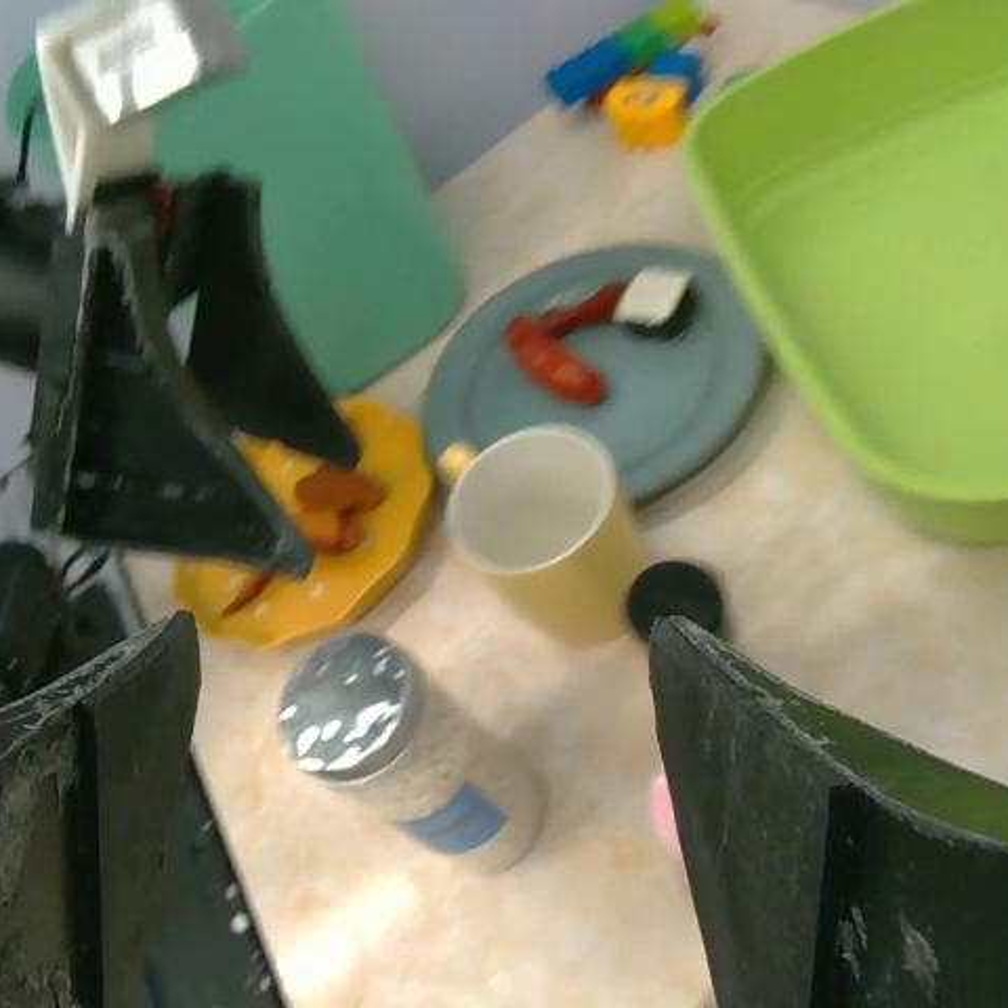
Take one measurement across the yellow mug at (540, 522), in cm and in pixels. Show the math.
Actual size ≈ 11.2 cm
Edges: (519, 432), (570, 644)
Size in the image = √((570 − 519)² + (644 − 432)²) = 218 px
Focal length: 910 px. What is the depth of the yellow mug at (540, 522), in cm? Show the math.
Distance from the camera = focal length × actual size / size in the image = 910 × 11.2 / 218 = 46.8 cm
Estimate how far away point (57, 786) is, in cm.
9.2
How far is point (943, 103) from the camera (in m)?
0.576
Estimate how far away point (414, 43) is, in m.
0.759
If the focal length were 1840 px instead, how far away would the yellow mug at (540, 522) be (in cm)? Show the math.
Distance from the camera = focal length × actual size / size in the image = 1840 × 11.2 / 218 = 94.5 cm
